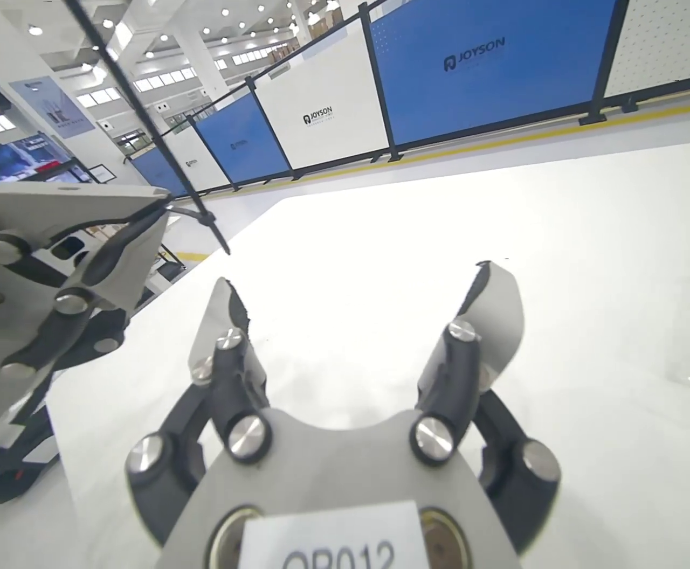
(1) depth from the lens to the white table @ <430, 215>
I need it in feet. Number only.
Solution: 1.2
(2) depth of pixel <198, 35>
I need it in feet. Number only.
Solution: 13.6
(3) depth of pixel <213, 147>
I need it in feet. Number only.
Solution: 11.2
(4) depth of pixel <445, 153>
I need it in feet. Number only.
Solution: 6.5
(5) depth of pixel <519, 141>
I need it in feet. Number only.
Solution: 5.6
